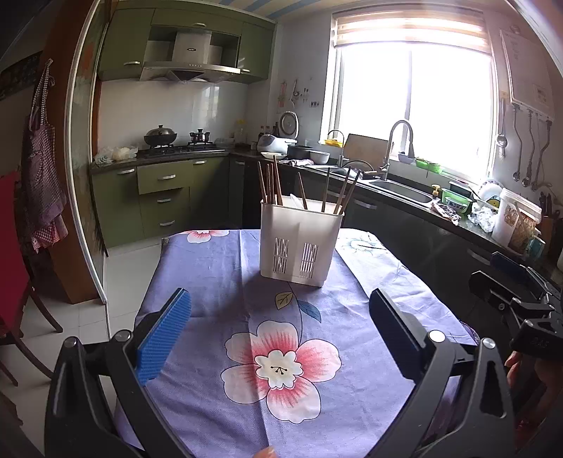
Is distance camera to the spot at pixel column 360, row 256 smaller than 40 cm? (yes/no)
no
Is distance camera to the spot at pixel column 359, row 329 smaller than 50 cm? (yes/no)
yes
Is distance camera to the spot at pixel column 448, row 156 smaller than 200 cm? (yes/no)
yes
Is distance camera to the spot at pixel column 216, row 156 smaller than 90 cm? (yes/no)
no
